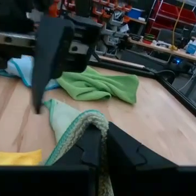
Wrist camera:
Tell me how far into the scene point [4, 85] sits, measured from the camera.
41.1 centimetres
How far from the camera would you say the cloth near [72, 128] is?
10.3 centimetres
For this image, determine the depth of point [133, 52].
229.6 centimetres
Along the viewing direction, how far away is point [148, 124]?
45.2 centimetres
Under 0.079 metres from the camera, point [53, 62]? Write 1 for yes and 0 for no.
0
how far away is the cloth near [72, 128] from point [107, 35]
239.7 centimetres
